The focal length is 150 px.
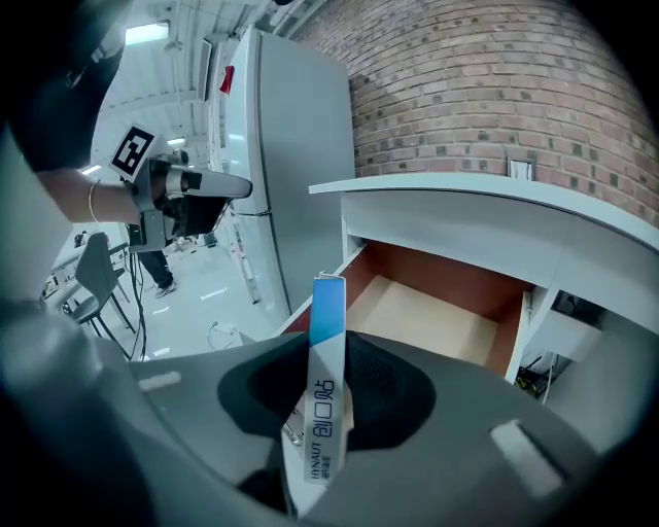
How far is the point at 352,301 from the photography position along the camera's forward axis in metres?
0.345

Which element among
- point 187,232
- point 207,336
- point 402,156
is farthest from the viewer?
point 207,336

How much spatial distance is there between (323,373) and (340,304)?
0.155 feet

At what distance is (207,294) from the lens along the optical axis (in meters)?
1.402

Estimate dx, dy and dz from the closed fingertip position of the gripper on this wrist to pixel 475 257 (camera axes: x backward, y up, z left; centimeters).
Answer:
(-3.0, 5.2, -16.9)

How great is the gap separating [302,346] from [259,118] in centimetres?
67.2

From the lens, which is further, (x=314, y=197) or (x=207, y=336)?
(x=207, y=336)

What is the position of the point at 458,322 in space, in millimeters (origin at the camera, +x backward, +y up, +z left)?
(-217, -117, -227)

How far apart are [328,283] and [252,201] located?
530 mm

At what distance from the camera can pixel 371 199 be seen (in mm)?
221

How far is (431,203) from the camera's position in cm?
15.6

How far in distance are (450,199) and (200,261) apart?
3246 mm

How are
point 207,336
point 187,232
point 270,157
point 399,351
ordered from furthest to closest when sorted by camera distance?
1. point 207,336
2. point 270,157
3. point 187,232
4. point 399,351

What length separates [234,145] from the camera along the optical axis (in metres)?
0.547

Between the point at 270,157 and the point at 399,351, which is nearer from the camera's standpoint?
the point at 399,351

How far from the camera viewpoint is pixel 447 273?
22.4 cm

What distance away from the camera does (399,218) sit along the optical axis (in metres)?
0.199

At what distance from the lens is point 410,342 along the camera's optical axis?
23.8 cm

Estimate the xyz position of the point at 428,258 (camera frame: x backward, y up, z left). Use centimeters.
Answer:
(-24.0, -0.4, -16.8)

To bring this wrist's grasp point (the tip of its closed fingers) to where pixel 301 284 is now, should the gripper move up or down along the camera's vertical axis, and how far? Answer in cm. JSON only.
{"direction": "down", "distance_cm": 8.1}

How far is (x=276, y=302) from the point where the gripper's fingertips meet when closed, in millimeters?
653

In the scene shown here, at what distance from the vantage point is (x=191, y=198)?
16.1 cm

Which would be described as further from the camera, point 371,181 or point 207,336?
point 207,336

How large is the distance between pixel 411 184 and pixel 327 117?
0.741m

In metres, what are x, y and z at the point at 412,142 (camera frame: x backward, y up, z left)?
(-0.562, 0.516, -0.371)

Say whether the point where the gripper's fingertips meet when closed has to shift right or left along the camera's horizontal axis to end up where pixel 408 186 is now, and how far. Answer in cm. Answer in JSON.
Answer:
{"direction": "right", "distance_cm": 7.9}

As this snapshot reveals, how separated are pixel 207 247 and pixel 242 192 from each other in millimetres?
3799
